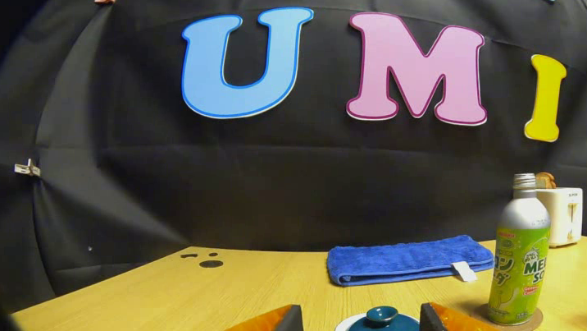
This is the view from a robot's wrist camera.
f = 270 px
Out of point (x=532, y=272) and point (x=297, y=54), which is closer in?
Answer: point (x=532, y=272)
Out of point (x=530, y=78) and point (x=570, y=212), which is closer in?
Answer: point (x=570, y=212)
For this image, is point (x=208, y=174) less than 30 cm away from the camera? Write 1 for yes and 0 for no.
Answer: 0
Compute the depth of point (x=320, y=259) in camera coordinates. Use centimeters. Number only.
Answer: 56
